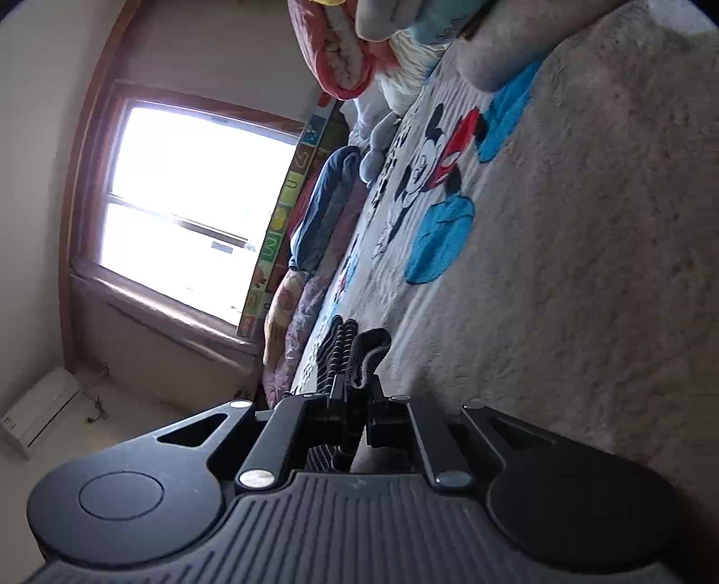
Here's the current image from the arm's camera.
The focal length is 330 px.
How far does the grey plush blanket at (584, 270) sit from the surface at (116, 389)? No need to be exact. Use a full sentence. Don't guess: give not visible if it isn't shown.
The vector from the surface at (116, 389) to the grey plush blanket at (584, 270) has a length of 2903 mm.
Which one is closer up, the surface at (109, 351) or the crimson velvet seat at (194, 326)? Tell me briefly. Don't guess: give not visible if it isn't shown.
not visible
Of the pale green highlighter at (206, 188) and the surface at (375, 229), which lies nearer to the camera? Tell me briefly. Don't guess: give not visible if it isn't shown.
not visible
